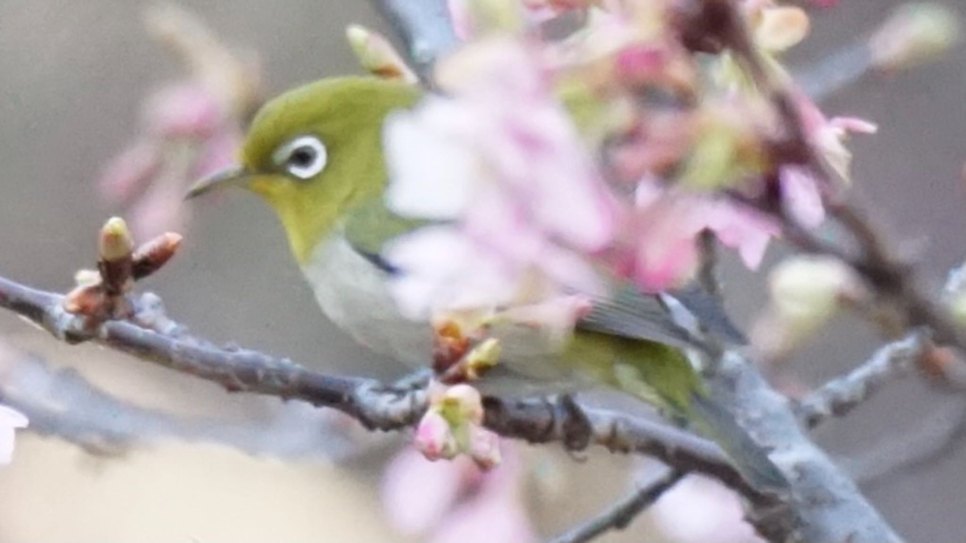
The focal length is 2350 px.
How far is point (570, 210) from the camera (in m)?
0.240
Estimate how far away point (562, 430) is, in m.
0.321
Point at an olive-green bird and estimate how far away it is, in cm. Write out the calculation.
Position in the image: (353, 271)
Opposite edges: (246, 140), (782, 478)
Size in pixels = √((782 - 246)² + (478 - 140)²) = 634 px
Real size ≈ 10.2 cm
Depth = focal length × real size / size in pixels = 2350 × 10.2 / 634 = 37.8 cm
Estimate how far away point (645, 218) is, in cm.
23.4
